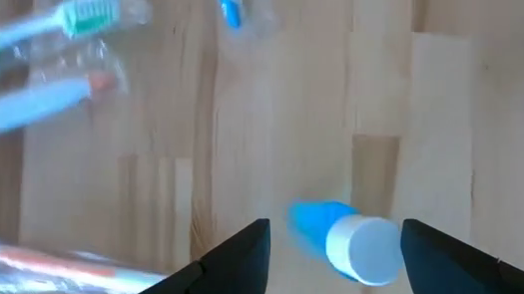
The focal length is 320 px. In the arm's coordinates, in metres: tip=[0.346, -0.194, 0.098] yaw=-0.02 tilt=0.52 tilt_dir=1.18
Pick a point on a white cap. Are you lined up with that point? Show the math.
White cap: pixel (363, 237)
Where the gripper would land: (333, 238)
Gap right in the picture ~ 0.009 m
Gap up in the picture ~ 0.000 m
Picture right, in the arm's axes = (cos(yaw), sin(yaw)) = (cos(-0.02), sin(-0.02)) = (1.000, -0.020)
Picture up, in the arm's axes = (-sin(yaw), cos(yaw)) = (0.020, 1.000)
Move = gap right * picture right + gap up * picture up = 0.009 * (1.000, -0.020) + 0.000 * (0.020, 1.000) = (0.009, 0.000) m
New position = tip + move = (0.346, -0.194) + (0.009, 0.000) = (0.355, -0.194) m
Distance to move = sqrt(0.009**2 + 0.000**2) = 0.009 m
Lined up (within 0.02 m)? 0.009 < 0.02, so yes
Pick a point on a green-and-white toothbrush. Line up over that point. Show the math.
Green-and-white toothbrush: pixel (81, 18)
Where the gripper would land: (333, 238)
Gap right in the picture ~ -0.116 m
Gap up in the picture ~ 0.111 m
Picture right, in the arm's axes = (cos(yaw), sin(yaw)) = (cos(-0.02), sin(-0.02)) = (1.000, -0.020)
Picture up, in the arm's axes = (-sin(yaw), cos(yaw)) = (0.020, 1.000)
Move = gap right * picture right + gap up * picture up = -0.116 * (1.000, -0.020) + 0.111 * (0.020, 1.000) = (-0.114, 0.113) m
New position = tip + move = (0.346, -0.194) + (-0.114, 0.113) = (0.232, -0.081) m
Distance to move = sqrt((-0.114)**2 + 0.113**2) = 0.161 m
Lined up before the move (within 0.02 m)? 0.161 >= 0.02, so no
